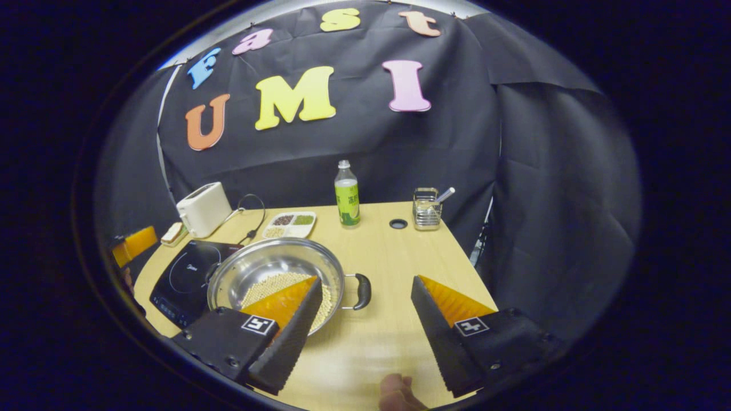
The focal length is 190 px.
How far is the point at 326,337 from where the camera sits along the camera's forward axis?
23.3 cm

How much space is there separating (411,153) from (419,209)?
344mm

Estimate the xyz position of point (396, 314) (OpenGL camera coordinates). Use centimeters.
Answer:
(5.2, -21.0, -27.4)

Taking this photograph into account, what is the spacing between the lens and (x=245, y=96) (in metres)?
0.531

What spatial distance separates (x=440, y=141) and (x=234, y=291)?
877mm

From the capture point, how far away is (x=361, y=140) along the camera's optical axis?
27.29 inches

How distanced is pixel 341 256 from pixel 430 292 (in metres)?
0.349

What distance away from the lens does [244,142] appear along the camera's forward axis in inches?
25.65

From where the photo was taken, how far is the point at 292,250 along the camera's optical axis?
1.225ft

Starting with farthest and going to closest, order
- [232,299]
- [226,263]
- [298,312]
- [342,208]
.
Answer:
[342,208], [226,263], [232,299], [298,312]

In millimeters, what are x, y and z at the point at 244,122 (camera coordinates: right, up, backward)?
(-552, 446, -602)

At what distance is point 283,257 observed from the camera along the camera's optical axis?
14.64 inches

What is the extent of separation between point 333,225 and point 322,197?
0.946ft

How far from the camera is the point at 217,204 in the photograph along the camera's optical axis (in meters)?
0.578

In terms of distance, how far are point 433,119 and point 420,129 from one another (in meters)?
0.083

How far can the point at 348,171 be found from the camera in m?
0.487

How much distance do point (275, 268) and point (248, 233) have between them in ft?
0.792

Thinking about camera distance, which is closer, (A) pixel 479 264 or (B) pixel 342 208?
(B) pixel 342 208

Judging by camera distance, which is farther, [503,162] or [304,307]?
[503,162]

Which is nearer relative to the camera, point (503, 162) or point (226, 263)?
point (226, 263)

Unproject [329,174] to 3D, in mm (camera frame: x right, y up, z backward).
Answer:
(-160, 168, -763)

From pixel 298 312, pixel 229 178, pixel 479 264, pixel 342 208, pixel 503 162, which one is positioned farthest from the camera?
pixel 479 264

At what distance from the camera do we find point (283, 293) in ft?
0.354
